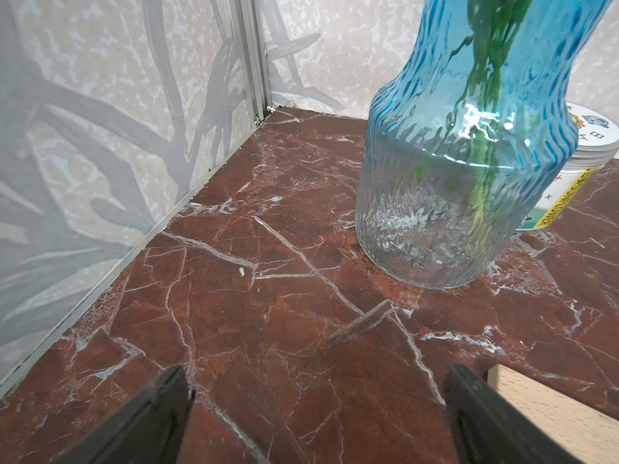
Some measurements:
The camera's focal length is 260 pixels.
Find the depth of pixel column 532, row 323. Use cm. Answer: Roughly 18.8 cm.
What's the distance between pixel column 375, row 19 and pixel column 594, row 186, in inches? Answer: About 12.8 in.
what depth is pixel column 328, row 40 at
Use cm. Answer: Depth: 37.9 cm.
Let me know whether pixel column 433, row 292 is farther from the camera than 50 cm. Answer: Nope.
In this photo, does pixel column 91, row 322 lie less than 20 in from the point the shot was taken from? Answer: Yep.
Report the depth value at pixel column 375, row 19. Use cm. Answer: Its depth is about 34.5 cm.
